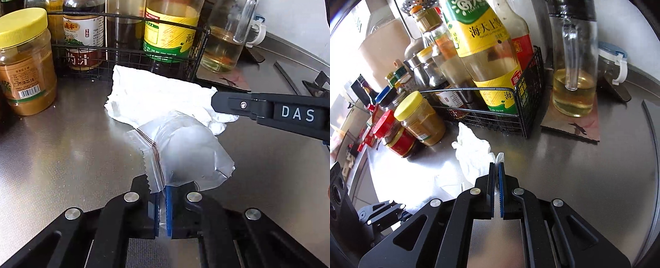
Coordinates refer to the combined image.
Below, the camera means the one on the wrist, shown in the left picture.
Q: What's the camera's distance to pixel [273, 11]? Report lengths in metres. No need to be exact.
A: 0.40 metres
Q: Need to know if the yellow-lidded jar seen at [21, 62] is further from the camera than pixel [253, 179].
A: no
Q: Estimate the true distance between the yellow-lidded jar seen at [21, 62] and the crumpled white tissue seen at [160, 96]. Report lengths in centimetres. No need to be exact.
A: 14 centimetres
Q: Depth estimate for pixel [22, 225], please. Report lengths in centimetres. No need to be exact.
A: 11 centimetres
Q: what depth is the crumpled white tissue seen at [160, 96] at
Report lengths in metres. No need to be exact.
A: 0.17 metres
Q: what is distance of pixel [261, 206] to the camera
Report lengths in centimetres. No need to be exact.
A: 18 centimetres
